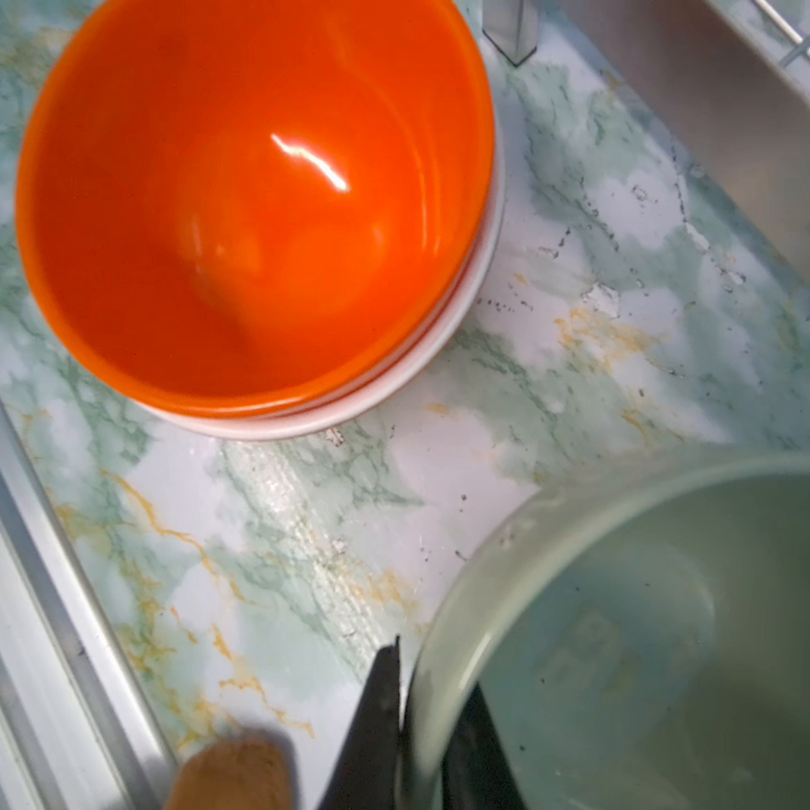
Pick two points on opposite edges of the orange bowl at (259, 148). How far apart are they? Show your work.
True size ≈ 10.7 cm
Edges: (17, 208), (483, 208)
Size in pixels = 483 - 17 = 466 px
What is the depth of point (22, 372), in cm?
18.4
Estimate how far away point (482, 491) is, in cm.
15.6
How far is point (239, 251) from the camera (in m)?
0.146
